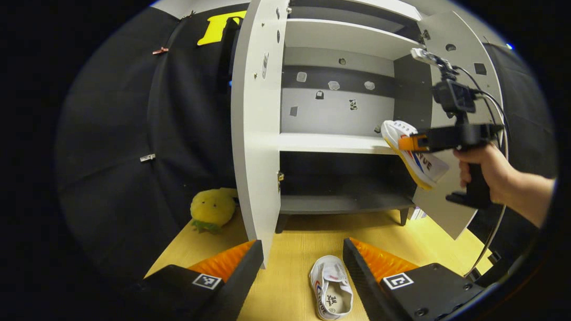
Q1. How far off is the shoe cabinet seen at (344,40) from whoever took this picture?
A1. 0.441 metres

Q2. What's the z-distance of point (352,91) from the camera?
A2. 0.597 metres

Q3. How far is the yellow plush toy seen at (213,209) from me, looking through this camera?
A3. 0.503 metres

